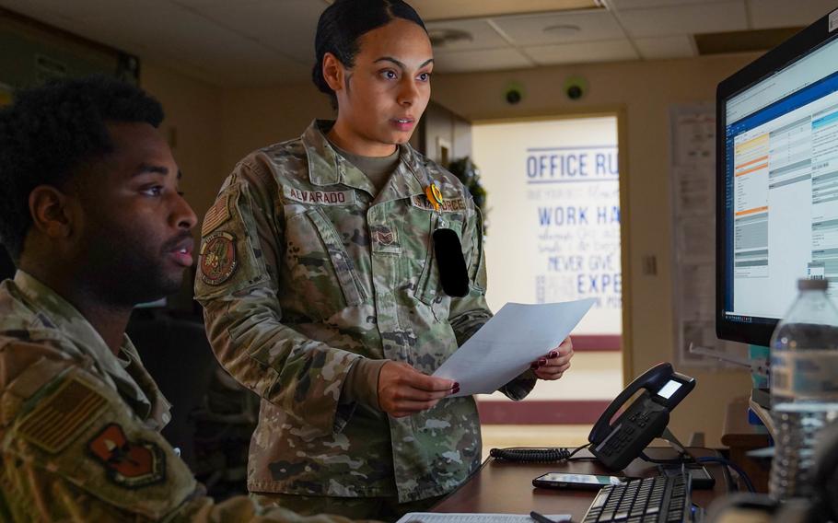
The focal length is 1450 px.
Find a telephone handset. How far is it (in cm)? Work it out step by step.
Location: (638, 415)
Opposite edges: (599, 459), (678, 373)
Span in the image = √((678 − 599)² + (459 − 373)²) = 117 px
Real span ≈ 19.7 cm
Distance = focal length × real span / span in the image = 1450 × 19.7 / 117 = 244.1 cm
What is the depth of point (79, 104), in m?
1.791
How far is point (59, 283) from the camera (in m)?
1.761
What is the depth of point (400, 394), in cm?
217.0
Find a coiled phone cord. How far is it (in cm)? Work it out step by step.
Location: (534, 454)
Opposite edges: (489, 455), (589, 446)
Span in the image = √((589 − 489)² + (455 − 446)²) = 100 px
Real span ≈ 17.5 cm
Distance = focal length × real span / span in the image = 1450 × 17.5 / 100 = 253.8 cm
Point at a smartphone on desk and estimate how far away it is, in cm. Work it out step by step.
Location: (576, 481)
Opposite edges: (532, 481), (624, 480)
Span in the image = √((624 − 532)² + (481 − 480)²) = 92 px
Real span ≈ 14.3 cm
Distance = focal length × real span / span in the image = 1450 × 14.3 / 92 = 225.4 cm
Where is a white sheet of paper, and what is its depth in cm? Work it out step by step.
Location: (511, 344)
Opposite edges: (437, 376), (592, 298)
Span in the image = √((592 − 437)² + (376 − 298)²) = 174 px
Real span ≈ 27.3 cm
Distance = focal length × real span / span in the image = 1450 × 27.3 / 174 = 227.5 cm
